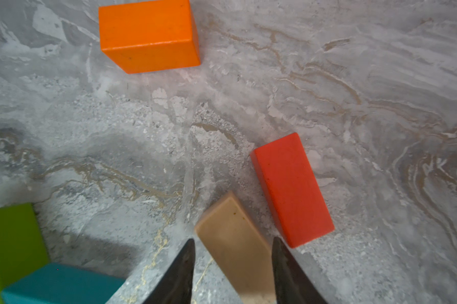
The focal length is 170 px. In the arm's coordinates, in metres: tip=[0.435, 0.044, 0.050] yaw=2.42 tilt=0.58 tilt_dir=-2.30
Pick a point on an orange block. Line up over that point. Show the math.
Orange block: pixel (149, 32)
Spot straight below the gripper: (236, 240)
Offset right in the picture ≈ -0.059 m
Offset up in the picture ≈ 0.125 m
Picture right, in the arm's axes = (cos(yaw), sin(yaw)) = (cos(2.42), sin(2.42)) = (-0.751, 0.661)
Picture up, in the arm's axes = (-sin(yaw), cos(yaw)) = (-0.661, -0.751)
Move = offset right · picture right + offset up · picture up = -0.059 · (-0.751, 0.661) + 0.125 · (-0.661, -0.751) = (-0.038, -0.133) m
Target = tip + move = (0.435, 0.044) + (-0.038, -0.133) = (0.397, -0.089) m
Distance to move = √((-0.038)² + (-0.133)²) = 0.138 m
Already lined up (within 0.02 m)? 0.138 ≥ 0.02, so no
